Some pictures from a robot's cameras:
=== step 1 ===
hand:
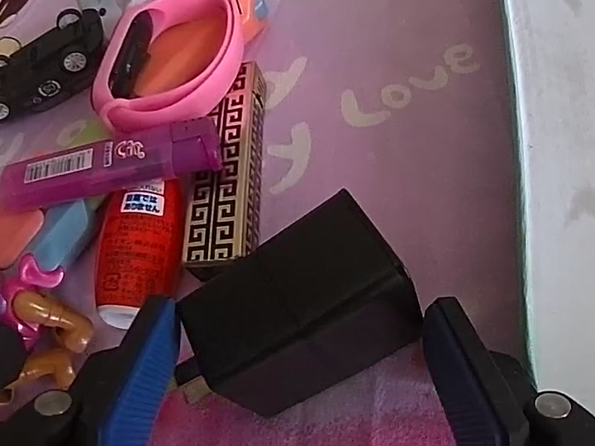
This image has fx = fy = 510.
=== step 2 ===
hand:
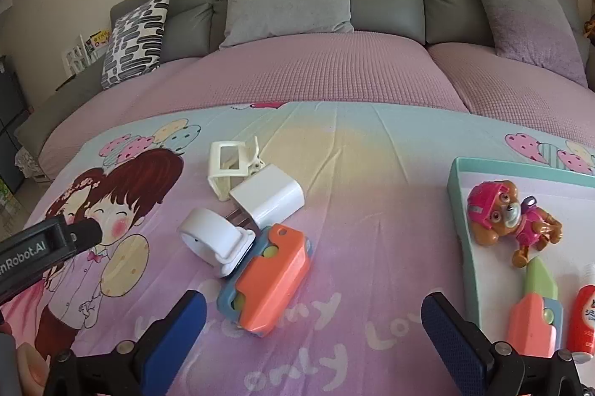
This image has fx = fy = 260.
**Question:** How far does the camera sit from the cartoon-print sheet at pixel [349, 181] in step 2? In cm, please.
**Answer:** ~21.1 centimeters

